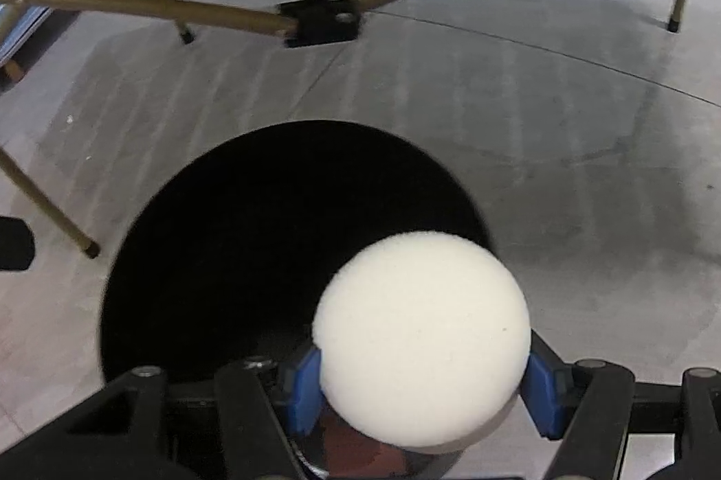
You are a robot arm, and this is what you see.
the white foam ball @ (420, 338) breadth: 5.2 cm
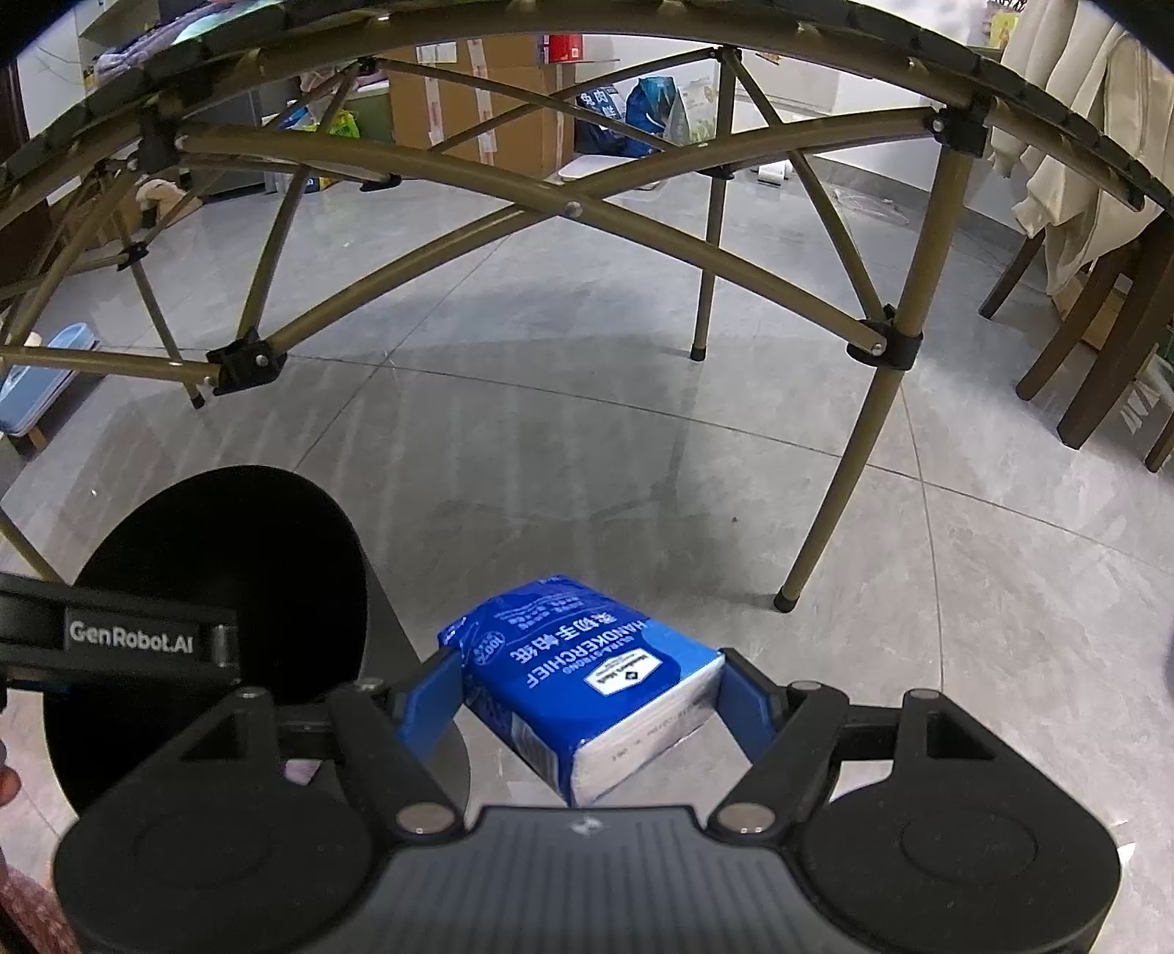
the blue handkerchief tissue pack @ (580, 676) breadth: 4.9 cm
